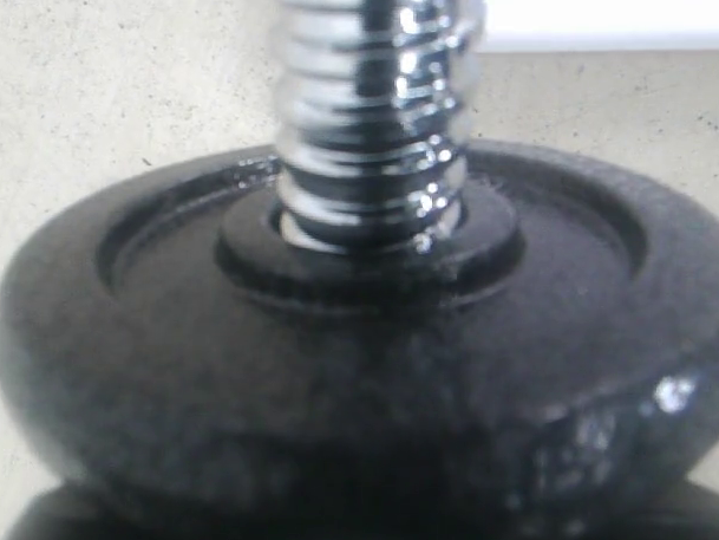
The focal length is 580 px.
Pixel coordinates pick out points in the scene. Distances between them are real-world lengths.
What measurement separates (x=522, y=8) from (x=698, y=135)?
70 millimetres

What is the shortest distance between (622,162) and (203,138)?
140 millimetres

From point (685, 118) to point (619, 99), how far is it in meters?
0.022

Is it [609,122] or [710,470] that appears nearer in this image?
[609,122]

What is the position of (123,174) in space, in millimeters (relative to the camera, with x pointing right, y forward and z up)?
(-82, 202, 33)

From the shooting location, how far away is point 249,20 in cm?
18.8

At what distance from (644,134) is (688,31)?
3.2 cm

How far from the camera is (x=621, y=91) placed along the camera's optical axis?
0.608 ft

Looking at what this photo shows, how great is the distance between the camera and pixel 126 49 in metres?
0.193

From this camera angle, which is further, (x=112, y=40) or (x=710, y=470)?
(x=710, y=470)

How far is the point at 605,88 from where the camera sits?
185 millimetres

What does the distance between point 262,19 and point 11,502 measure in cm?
20.9

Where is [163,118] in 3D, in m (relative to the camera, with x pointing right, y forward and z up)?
(-0.067, 0.198, 0.052)

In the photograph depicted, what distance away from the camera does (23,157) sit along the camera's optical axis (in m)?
0.204

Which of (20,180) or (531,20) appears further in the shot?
(20,180)

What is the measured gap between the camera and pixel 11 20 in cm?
19.2

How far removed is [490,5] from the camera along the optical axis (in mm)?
182

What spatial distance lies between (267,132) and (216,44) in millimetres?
33

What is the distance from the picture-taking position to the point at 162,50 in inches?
7.55

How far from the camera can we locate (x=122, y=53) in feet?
0.633

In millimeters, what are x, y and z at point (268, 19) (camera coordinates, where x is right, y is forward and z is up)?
(-30, 188, 82)
